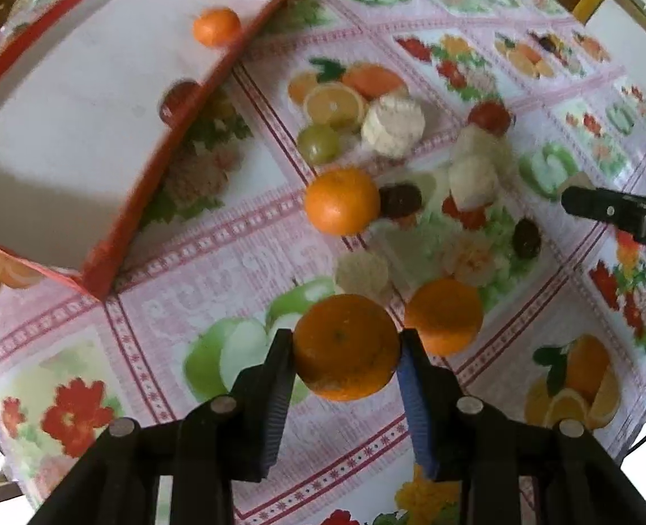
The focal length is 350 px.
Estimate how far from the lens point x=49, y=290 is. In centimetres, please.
13.2 centimetres
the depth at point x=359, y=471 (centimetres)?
13.4 centimetres
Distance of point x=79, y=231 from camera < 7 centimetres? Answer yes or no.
no
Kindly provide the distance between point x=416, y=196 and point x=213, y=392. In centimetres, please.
13.8 centimetres
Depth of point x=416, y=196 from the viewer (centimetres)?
17.5 centimetres
